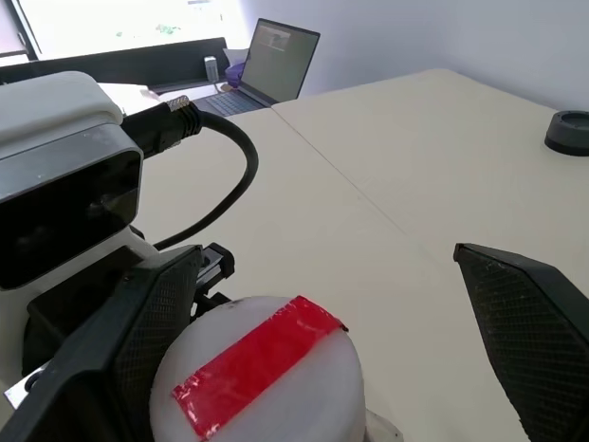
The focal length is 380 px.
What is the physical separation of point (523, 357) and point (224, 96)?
1158 mm

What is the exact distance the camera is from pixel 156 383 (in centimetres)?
6.9

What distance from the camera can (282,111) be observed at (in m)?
0.667

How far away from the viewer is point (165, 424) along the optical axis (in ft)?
0.207

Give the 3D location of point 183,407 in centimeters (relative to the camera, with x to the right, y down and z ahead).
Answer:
(-1.9, 3.3, 6.5)

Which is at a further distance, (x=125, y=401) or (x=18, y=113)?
(x=18, y=113)

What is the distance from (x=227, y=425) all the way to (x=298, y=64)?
994mm

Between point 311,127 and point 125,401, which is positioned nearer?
point 125,401

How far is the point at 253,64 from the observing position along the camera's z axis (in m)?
1.100

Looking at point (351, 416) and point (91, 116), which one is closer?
point (351, 416)

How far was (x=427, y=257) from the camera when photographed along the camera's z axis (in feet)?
1.151

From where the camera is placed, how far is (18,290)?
0.354ft

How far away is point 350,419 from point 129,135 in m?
0.098

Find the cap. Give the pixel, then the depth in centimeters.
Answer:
[262,370], 6.8 centimeters

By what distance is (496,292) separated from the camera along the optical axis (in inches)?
3.26

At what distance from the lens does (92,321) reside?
0.065 meters

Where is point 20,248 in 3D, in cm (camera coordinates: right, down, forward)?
(-6.8, 0.7, 9.1)
